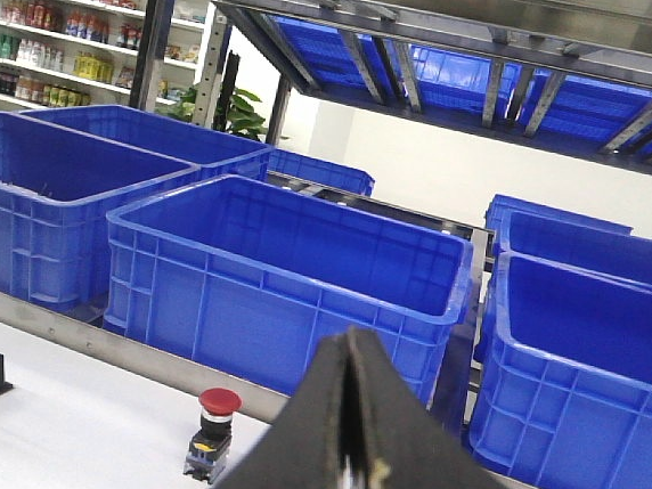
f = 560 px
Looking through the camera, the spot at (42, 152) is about 104.2 cm away.
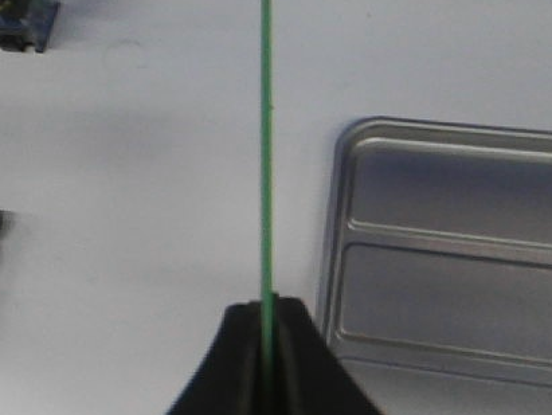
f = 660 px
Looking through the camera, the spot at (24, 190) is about 27.7 cm away.
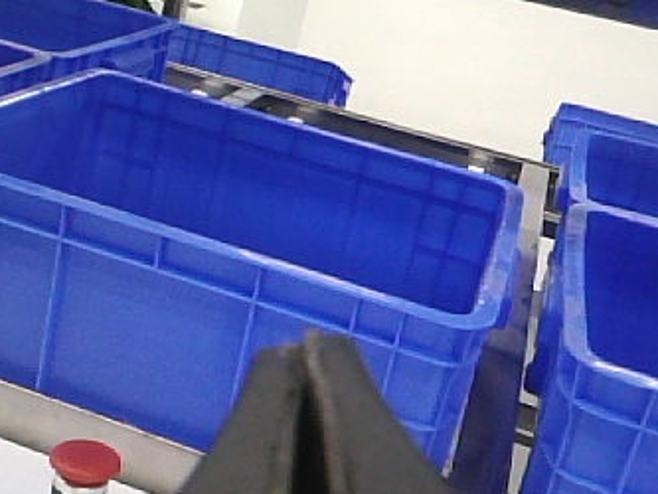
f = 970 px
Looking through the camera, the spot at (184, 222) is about 93.7 cm away.
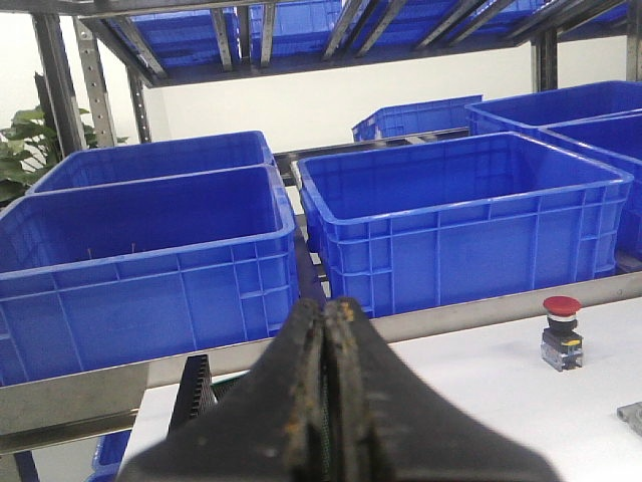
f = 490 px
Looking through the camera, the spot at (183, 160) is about 113.8 cm away.
